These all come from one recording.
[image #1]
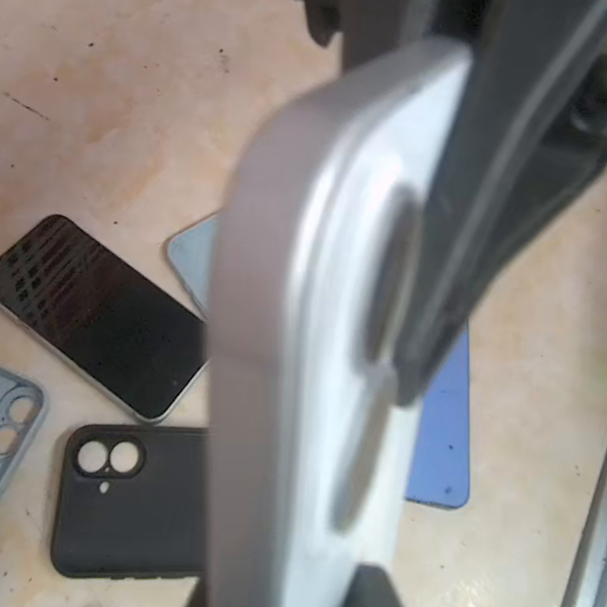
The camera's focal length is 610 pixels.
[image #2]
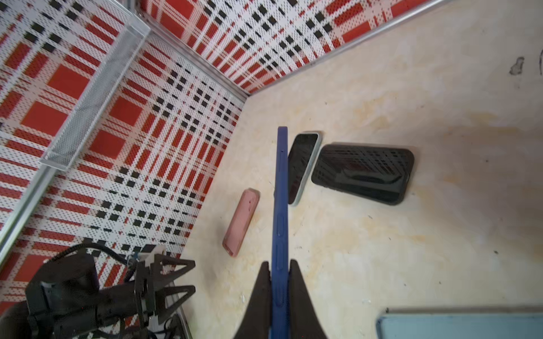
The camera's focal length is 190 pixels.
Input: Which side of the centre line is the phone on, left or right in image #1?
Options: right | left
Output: left
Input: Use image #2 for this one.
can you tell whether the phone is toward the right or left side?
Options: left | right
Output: right
